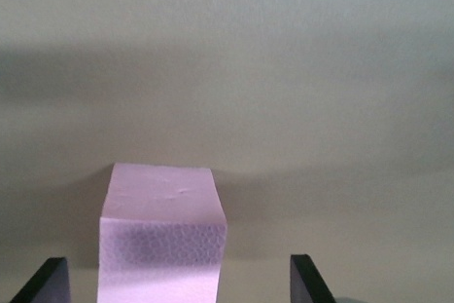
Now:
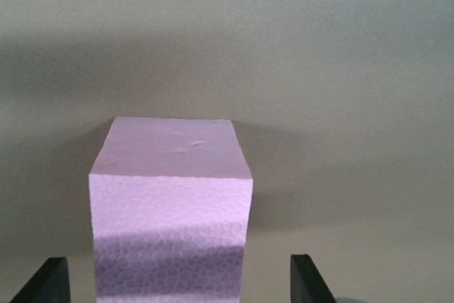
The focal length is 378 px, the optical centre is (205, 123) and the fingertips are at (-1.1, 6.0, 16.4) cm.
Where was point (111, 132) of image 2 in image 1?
[113, 178]
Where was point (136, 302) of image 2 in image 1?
out of view
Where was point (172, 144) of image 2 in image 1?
[163, 191]
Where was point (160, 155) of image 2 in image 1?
[155, 201]
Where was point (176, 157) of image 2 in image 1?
[167, 203]
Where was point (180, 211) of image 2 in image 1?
[170, 249]
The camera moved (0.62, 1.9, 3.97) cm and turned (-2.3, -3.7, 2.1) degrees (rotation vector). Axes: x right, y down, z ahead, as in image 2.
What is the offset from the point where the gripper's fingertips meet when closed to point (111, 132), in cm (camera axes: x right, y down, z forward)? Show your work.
In image 1: (113, 178)
Lens distortion: small
Without the rotation = (113, 178) rotated by (2.3, 3.7, -2.1) degrees = (141, 165)
Parallax in y = 165 - 132 = 33 px
Pixels from centre = 165 - 123 = 42 px
Depth = (focal length · move down - pixels from centre · move ahead) / parallax = (378 · 1.9 - 42 · 3.97) / 33 = (718.2 - 166.74) / 33 = 551.46 / 33 = 16.7 cm
Right of the camera = (x - centre x) · depth / focal length = (111 - 205) · 16.7 / 378 = -4.2 cm
Down from the camera = (y - centre y) · depth / focal length = (132 - 123) · 16.7 / 378 = 0.4 cm
Offset = (right, down, depth) - fingertips = (-4.2, 0.4, 16.7) - (-1.1, 6.0, 16.4) = (-3.1, -5.6, 0.3) cm
Between the fingers? no
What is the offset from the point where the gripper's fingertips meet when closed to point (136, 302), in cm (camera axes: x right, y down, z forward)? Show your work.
In image 1: out of view, so can't triangulate
Estimated depth ≈ 14.6 cm
Right of the camera = (x - centre x) · depth / focal length = (136 - 205) · 14.6 / 378 = -2.7 cm
Down from the camera = (y - centre y) · depth / focal length = (302 - 123) · 14.6 / 378 = 6.9 cm
Offset = (right, down, depth) - fingertips = (-2.7, 6.9, 14.6) - (-1.1, 6.0, 16.4) = (-1.6, 0.9, -1.8) cm
Between the fingers? yes
